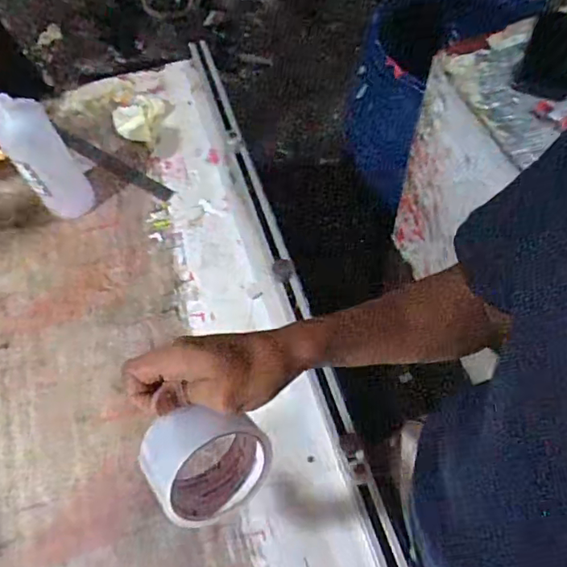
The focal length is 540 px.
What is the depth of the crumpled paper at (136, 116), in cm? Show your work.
Edges: (111, 112), (167, 112)
Physical span ≈ 11.0 cm
Span in pixels = 167 - 111 = 56 px
Distance from the camera = focal length * physical span / span in pixels = 540 * 11.0 / 56 = 106.1 cm
